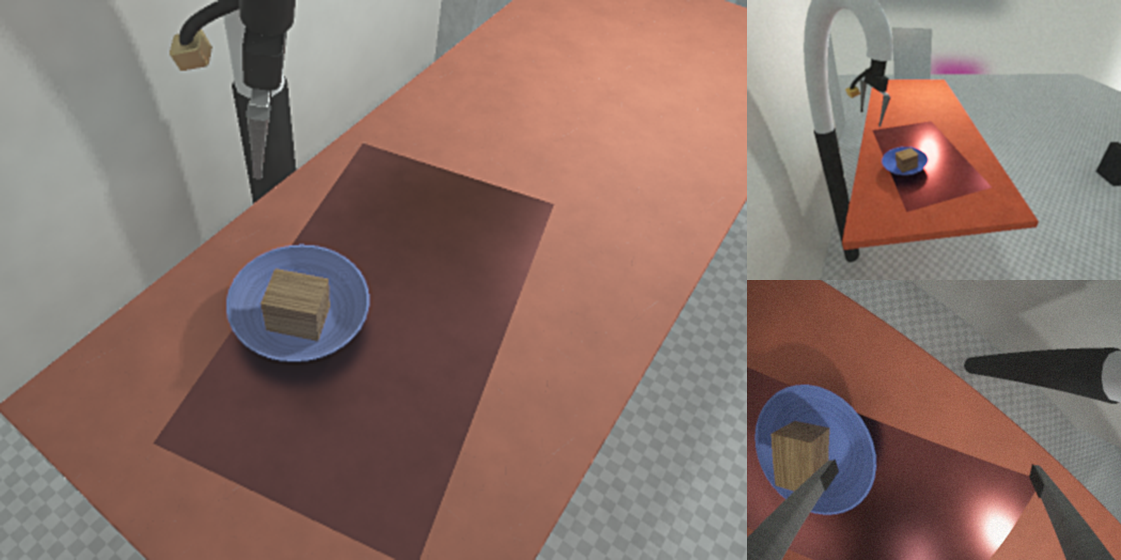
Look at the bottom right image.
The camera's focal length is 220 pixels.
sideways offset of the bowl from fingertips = 12.5 cm left
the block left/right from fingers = 14.6 cm left
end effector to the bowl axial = 12.8 cm
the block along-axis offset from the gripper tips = 6.9 cm
